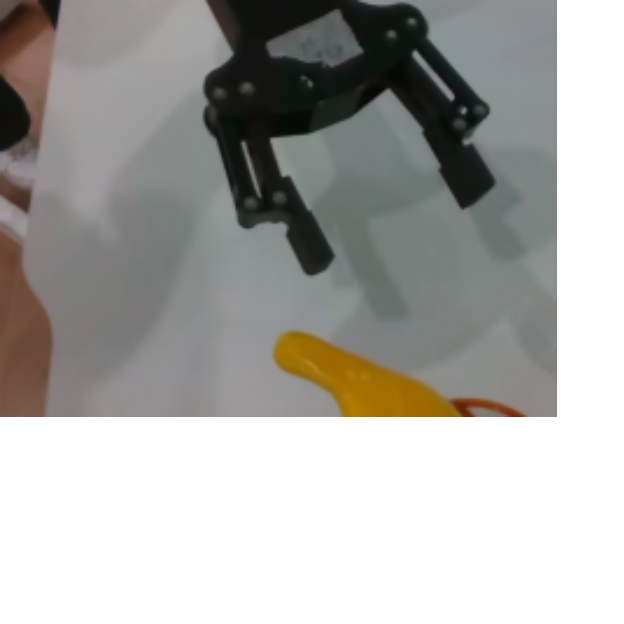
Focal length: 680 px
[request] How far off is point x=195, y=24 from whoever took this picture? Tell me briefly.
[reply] Roughly 48.8 cm from the viewpoint.
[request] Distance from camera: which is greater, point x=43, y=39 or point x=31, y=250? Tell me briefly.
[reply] Point x=43, y=39.
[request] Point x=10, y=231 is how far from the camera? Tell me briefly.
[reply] Close to 132.2 cm.
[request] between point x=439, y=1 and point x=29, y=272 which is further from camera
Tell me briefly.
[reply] The farther one is point x=439, y=1.
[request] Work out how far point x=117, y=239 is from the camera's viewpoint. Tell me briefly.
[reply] The camera is 38.5 cm from point x=117, y=239.
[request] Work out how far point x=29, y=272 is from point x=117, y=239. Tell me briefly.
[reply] About 5.1 cm.
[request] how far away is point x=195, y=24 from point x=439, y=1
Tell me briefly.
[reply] That's roughly 16.9 cm.
